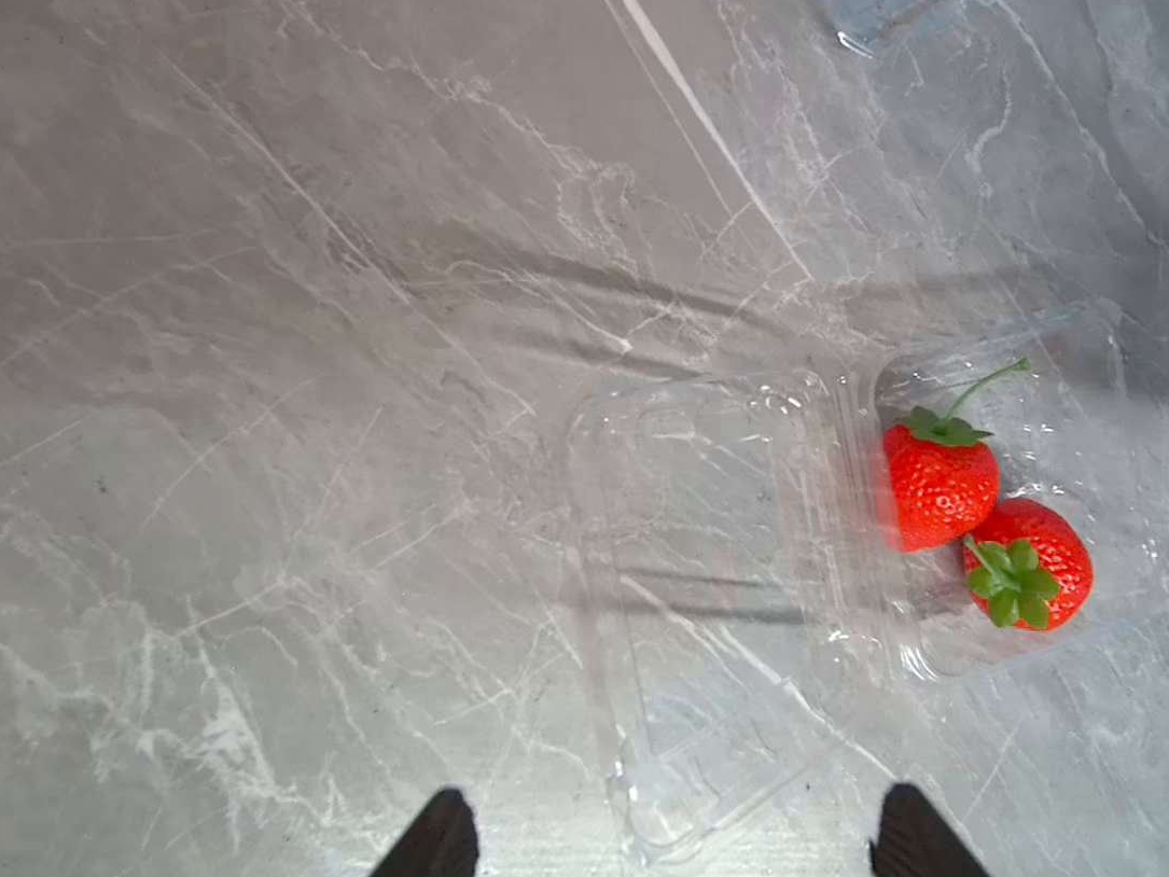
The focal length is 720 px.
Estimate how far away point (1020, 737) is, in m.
0.264
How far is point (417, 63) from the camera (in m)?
0.223
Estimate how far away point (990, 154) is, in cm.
27.9
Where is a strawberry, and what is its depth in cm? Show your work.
Position in the image: (1023, 555)
Edges: (984, 610), (1069, 525)
Size in the image = √((1069 − 984)² + (610 − 525)²) = 120 px
Physical size ≈ 3.8 cm
Depth = focal length × physical size ÷ size in the image = 720 × 3.8 ÷ 120 = 22.8 cm
